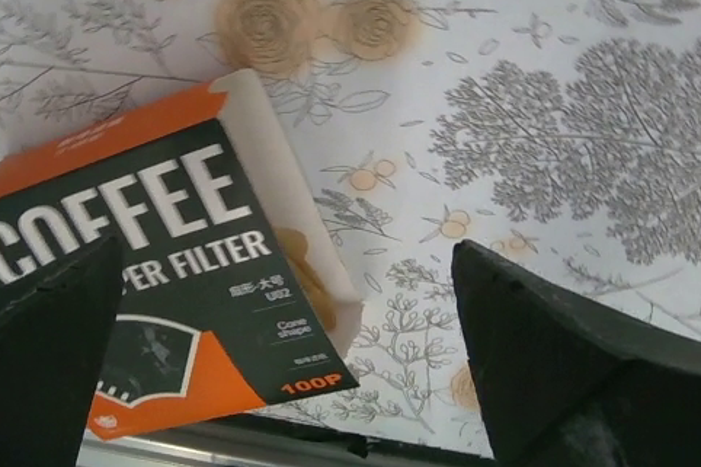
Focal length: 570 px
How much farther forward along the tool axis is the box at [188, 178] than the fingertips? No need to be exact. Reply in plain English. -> The along-axis distance from the fingertips to the box at [188, 178] works out to 4 cm.
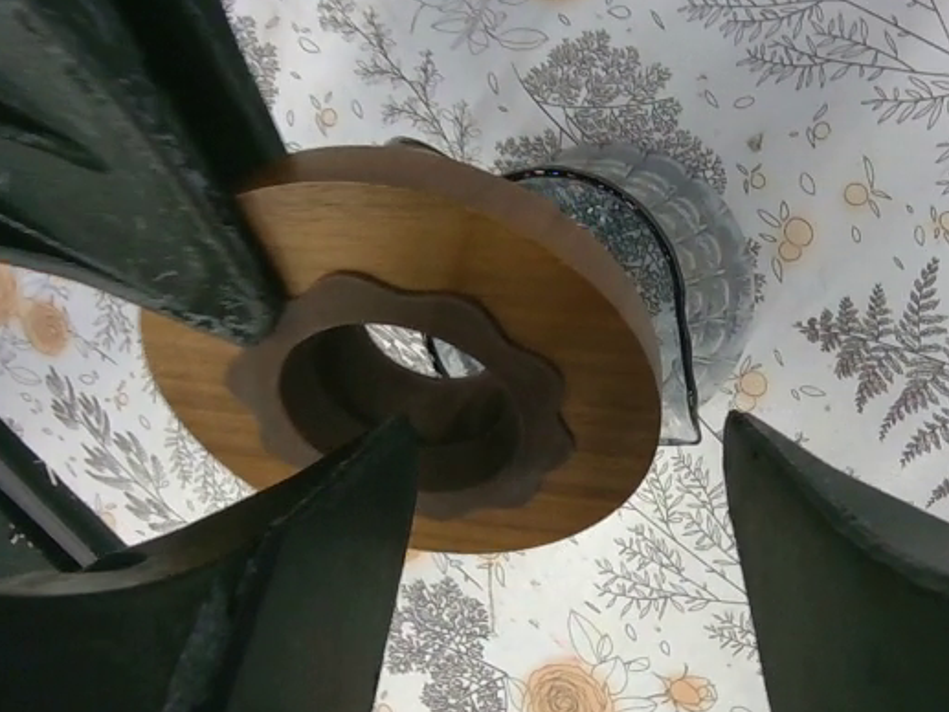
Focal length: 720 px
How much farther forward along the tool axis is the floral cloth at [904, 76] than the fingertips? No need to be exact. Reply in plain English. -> The along-axis distance from the fingertips to the floral cloth at [904, 76] works out to 15 cm.
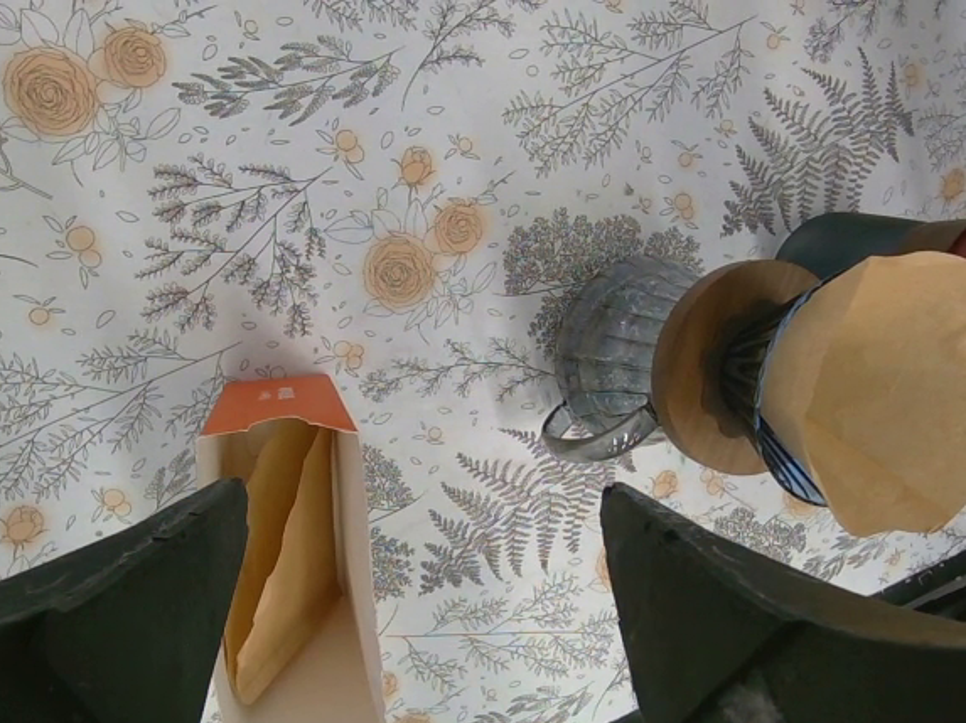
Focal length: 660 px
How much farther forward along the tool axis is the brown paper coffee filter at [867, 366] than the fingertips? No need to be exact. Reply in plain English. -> The along-axis distance from the fingertips to the brown paper coffee filter at [867, 366] works out to 7 cm.
